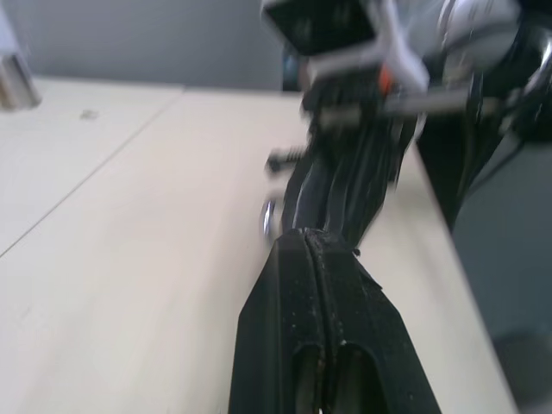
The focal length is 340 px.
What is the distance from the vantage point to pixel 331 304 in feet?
0.207

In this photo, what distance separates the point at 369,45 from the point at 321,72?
2.3 cm

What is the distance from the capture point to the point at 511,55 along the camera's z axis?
24.3cm

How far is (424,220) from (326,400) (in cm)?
30.3

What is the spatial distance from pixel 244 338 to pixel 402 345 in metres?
0.029

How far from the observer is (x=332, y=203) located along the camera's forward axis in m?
0.132

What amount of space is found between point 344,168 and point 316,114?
31 mm

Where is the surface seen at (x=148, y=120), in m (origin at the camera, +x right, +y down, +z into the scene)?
(-0.195, -0.141, 0.518)

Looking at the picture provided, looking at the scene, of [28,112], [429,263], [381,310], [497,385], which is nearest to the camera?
[381,310]

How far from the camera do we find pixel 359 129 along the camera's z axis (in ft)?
0.514

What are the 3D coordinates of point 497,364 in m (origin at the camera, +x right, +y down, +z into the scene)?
(0.140, 0.096, 0.218)

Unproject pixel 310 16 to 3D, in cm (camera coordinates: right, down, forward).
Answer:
(1.3, -7.9, 13.6)

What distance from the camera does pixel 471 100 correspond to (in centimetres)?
13.0

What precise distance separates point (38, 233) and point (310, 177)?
0.283 meters

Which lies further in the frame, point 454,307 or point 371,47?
point 454,307

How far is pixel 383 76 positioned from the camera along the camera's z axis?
5.85 inches

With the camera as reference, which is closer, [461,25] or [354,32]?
[354,32]

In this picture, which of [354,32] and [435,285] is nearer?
[354,32]

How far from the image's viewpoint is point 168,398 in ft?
0.639

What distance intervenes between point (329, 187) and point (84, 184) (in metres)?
0.328

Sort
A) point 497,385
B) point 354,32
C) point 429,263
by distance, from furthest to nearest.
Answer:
point 429,263 → point 497,385 → point 354,32

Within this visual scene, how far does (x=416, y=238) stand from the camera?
1.029 feet

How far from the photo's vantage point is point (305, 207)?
0.425ft
